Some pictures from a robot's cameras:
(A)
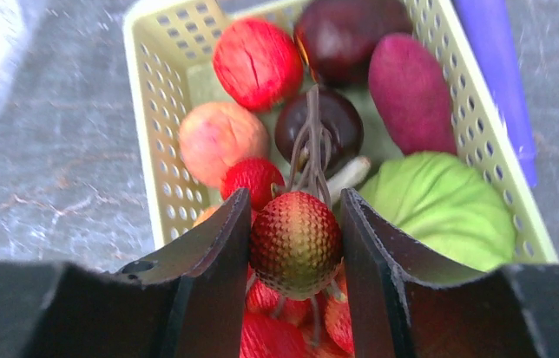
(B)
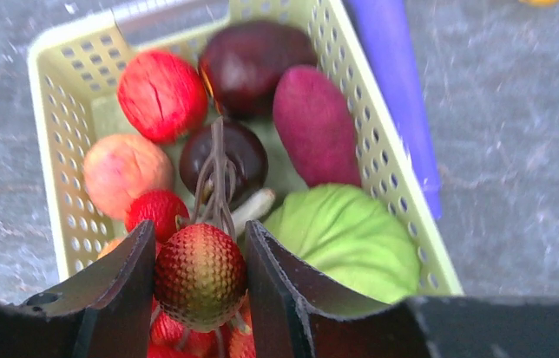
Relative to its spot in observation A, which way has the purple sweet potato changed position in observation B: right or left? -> Left
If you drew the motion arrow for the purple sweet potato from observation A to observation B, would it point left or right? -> Left
